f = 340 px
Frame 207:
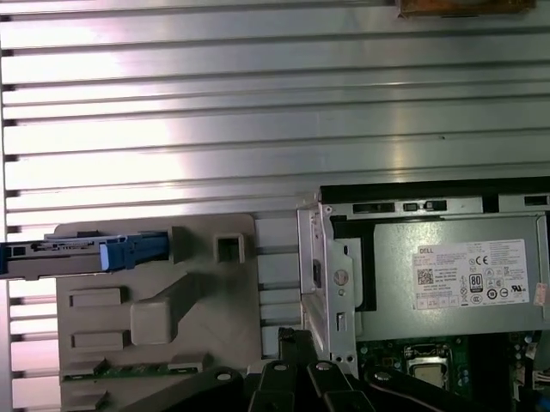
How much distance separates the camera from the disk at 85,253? 0.221m
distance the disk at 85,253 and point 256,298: 0.196m
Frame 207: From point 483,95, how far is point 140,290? 0.448m
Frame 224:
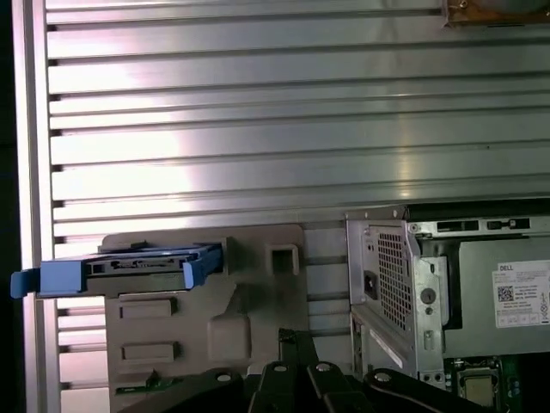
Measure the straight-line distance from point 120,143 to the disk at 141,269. 0.213m
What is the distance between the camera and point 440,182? 0.385m
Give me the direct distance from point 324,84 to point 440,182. 0.173m
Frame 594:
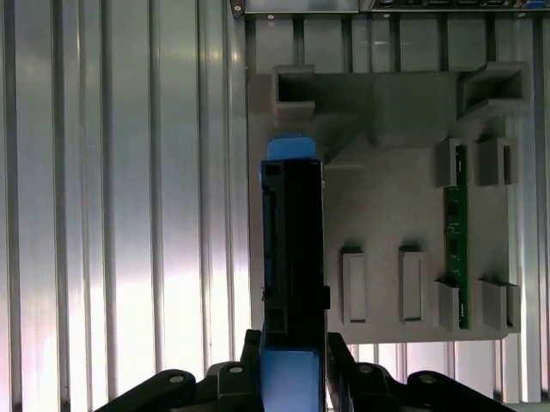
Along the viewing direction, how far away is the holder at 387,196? 0.272m
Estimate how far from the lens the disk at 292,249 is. 0.119m
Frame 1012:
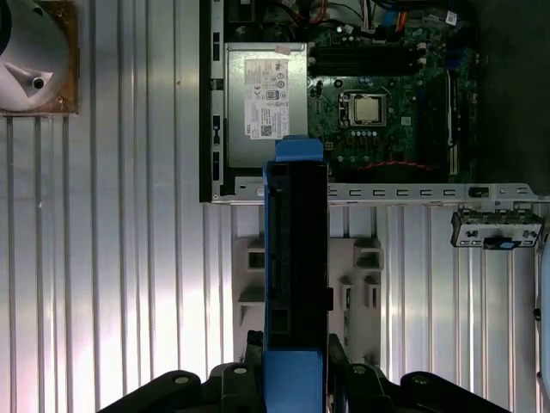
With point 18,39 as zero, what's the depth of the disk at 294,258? -0.269m
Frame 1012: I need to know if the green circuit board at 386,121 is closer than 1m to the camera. yes
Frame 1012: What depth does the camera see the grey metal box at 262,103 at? 0.324m
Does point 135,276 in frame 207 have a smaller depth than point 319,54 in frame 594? no
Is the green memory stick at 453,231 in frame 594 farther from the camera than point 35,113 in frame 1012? no
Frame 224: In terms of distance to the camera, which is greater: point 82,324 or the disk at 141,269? point 82,324
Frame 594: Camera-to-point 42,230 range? 0.279m
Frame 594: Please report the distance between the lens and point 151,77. 0.279m
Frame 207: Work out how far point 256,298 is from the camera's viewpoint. 0.372m
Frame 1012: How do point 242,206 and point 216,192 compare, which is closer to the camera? point 216,192
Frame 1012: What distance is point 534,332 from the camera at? 0.490m
